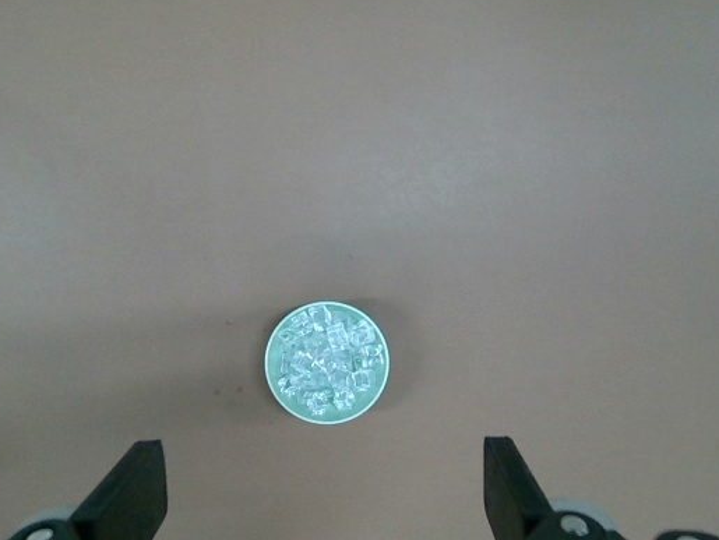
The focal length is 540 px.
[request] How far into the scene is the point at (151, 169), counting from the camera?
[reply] Roughly 62.1 cm.
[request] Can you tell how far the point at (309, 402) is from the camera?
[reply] About 60.2 cm from the camera.
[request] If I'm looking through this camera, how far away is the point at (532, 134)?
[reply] The point at (532, 134) sits about 62.6 cm away.
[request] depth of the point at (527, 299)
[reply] Its depth is about 64.0 cm.
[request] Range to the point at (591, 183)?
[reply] Roughly 63.1 cm.
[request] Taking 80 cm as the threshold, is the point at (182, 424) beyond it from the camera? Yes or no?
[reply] No
